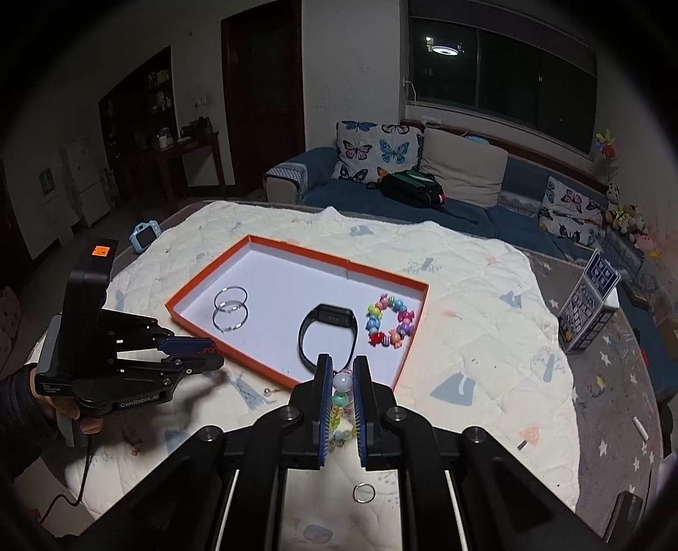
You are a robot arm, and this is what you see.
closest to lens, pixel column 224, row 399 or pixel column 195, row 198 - Pixel column 224, row 399.
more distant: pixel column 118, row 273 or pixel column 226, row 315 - Pixel column 118, row 273.
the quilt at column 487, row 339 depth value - 28cm.
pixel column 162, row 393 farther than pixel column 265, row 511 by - 11cm.
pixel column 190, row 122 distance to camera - 188cm.
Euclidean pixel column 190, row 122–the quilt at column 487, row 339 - 293cm.
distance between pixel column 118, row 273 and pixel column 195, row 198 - 279cm.
